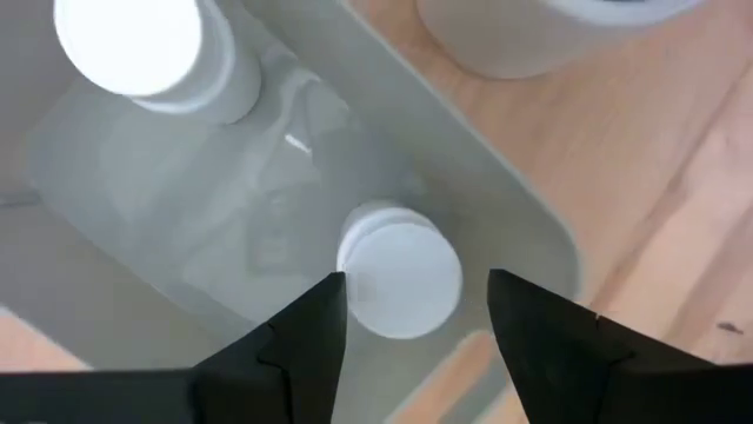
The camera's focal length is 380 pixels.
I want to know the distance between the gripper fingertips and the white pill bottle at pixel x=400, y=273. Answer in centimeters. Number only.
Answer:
0.5
